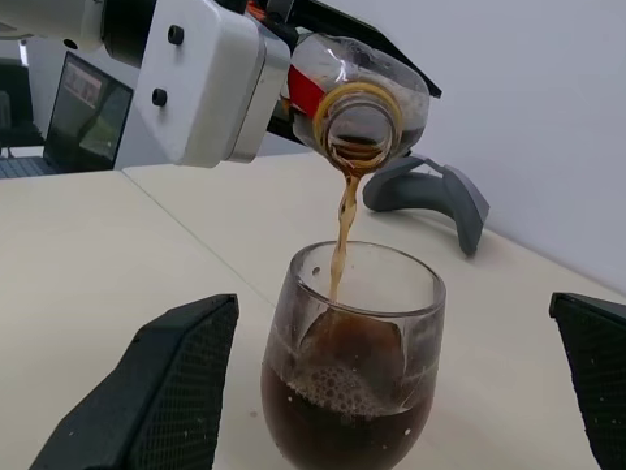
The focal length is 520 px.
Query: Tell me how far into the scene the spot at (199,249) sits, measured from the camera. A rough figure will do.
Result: 0.53 metres or so.
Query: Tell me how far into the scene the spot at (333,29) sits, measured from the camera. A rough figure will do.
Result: 0.22 metres or so.
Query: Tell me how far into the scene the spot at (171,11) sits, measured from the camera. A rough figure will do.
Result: 0.15 metres or so.
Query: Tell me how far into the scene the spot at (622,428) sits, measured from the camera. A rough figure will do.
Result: 0.07 metres or so.
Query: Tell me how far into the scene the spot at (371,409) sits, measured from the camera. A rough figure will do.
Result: 0.17 metres or so.
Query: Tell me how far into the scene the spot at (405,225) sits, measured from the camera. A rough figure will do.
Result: 0.67 metres or so.
